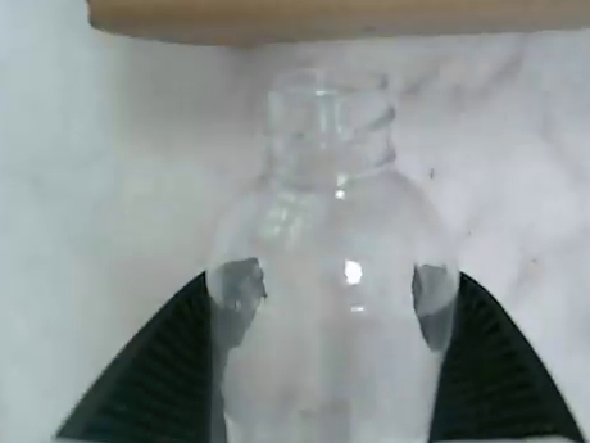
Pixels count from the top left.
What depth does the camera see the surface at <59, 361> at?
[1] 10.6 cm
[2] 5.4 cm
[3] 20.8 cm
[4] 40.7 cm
3
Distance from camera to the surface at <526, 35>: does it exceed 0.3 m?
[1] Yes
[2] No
2
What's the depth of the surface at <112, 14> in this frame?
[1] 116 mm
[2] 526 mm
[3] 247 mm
1
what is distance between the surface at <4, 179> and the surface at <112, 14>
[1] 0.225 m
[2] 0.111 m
2
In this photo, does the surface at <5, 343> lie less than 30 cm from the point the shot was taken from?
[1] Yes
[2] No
1
